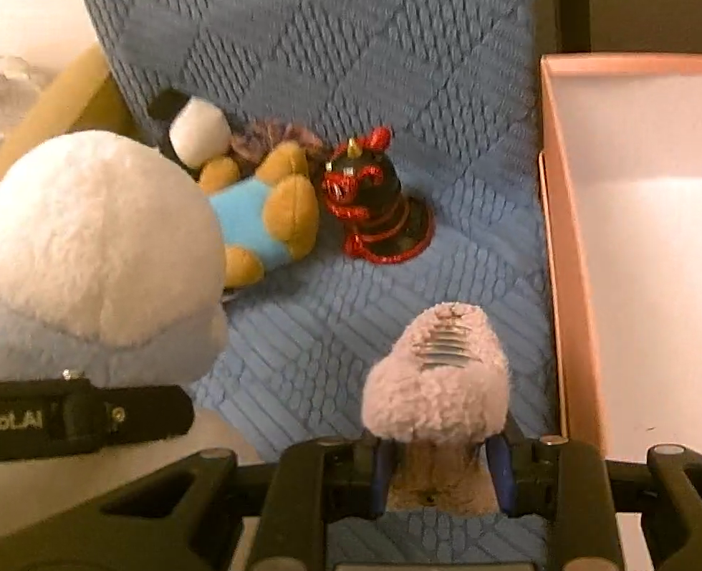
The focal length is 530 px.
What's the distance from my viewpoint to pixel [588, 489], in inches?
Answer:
Estimated at 2.9 in.
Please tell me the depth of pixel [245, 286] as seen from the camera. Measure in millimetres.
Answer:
It's 355 mm away.
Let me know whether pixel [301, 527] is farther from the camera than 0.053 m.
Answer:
Yes.
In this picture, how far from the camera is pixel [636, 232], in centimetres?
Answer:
Pixel [636, 232] sits about 32.5 cm away.
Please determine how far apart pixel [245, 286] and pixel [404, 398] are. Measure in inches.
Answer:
About 10.3 in.
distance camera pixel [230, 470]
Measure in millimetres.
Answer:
Its depth is about 87 mm.
